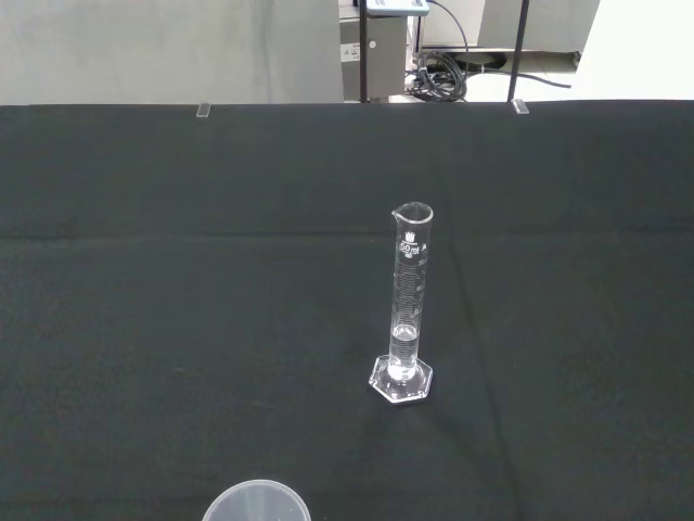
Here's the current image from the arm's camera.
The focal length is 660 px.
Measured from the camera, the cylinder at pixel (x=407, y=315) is 56 cm away.
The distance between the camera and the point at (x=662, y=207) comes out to 85 cm.
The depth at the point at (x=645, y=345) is 67 cm.
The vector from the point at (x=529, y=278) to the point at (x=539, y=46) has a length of 217 cm.
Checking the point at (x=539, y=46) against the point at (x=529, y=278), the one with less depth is the point at (x=529, y=278).
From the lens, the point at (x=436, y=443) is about 58 cm away.
